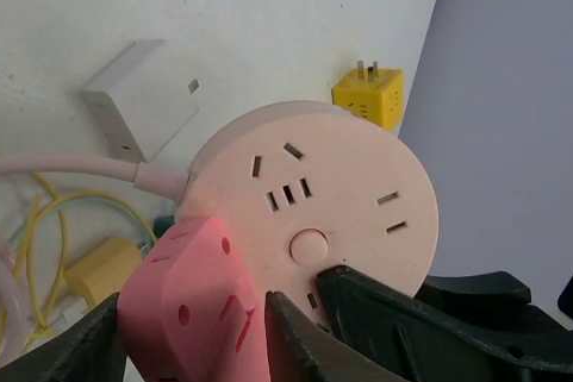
Looking at the picture, what's the actual width of the white adapter at (141, 100)? Tell me briefly.
The white adapter at (141, 100): about 2.6 inches.
